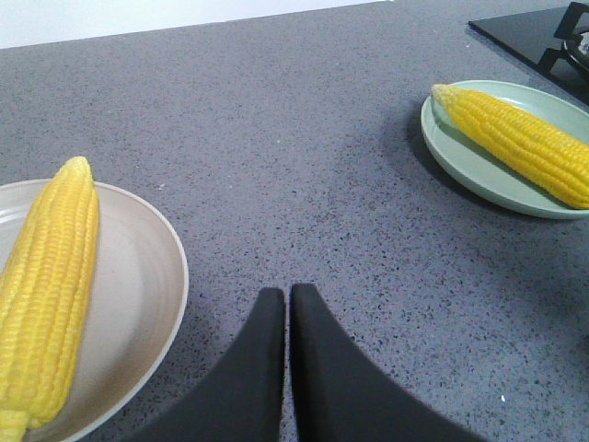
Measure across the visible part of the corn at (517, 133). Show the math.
Physical size ≈ 4.7 cm
Endpoints: (502, 161), (529, 113)
Apparent size = √((529 − 502)² + (161 − 113)²) = 55 px
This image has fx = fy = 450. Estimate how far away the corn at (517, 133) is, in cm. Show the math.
Distance from the camera = focal length × physical size / apparent size = 450 × 4.7 / 55 = 38.5 cm
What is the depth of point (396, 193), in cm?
39.9
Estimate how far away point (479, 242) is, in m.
0.369
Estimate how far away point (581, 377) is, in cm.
29.8
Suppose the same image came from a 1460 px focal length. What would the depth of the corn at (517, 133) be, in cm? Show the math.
Distance from the camera = focal length × physical size / apparent size = 1460 × 4.7 / 55 = 124.8 cm
